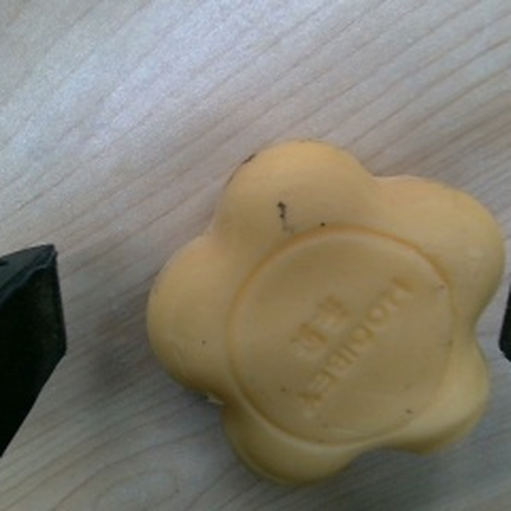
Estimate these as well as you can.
Side to side, the width of the flower-shaped soap is about 6.0 cm.
From the lens, the flower-shaped soap is about 7.5 cm away.
